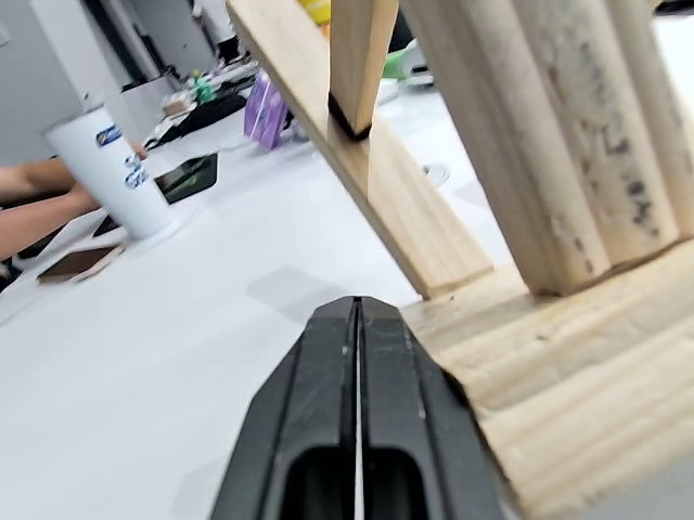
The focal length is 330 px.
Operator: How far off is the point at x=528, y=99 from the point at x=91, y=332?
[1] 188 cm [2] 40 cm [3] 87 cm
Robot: 2
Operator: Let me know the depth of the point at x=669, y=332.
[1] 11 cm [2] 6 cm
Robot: 2
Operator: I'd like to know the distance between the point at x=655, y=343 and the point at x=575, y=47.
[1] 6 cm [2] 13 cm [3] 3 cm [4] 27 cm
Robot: 1
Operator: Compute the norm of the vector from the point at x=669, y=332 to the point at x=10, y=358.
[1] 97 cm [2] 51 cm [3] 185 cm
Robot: 2
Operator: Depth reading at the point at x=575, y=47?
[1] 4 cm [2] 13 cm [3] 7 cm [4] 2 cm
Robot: 3
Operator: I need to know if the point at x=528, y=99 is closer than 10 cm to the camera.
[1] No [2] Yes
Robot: 2
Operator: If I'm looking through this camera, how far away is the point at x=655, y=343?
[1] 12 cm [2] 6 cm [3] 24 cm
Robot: 2
